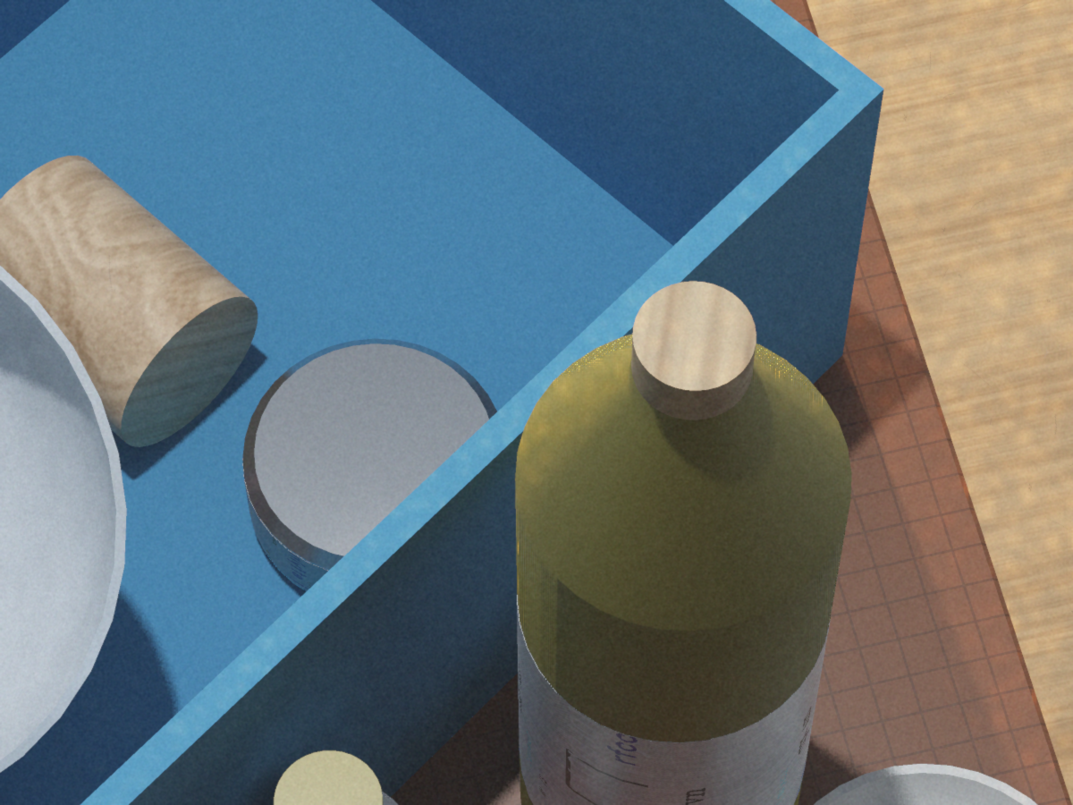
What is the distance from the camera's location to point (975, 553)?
1.214 m

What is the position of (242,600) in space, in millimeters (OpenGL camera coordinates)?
(-95, -64, -1203)

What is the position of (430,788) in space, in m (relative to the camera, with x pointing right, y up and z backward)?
(-0.034, -0.123, -1.177)

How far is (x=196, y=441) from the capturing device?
1.229m

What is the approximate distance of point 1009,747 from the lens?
118.3 centimetres

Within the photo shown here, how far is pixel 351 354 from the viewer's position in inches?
47.41

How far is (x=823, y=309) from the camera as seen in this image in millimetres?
1195

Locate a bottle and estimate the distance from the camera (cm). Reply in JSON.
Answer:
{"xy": [675, 564], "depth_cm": 93.7}

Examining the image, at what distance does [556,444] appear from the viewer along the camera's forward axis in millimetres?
950

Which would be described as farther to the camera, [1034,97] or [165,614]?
[1034,97]

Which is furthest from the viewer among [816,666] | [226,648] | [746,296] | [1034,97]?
[1034,97]

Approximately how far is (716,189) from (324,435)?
0.151 meters

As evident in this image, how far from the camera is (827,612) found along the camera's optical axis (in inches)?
39.60

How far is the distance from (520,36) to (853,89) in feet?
0.571

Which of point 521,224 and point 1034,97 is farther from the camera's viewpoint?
point 1034,97

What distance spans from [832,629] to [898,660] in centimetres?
2.3

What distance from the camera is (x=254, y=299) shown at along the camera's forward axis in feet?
4.112

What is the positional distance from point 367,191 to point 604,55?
11.7 cm
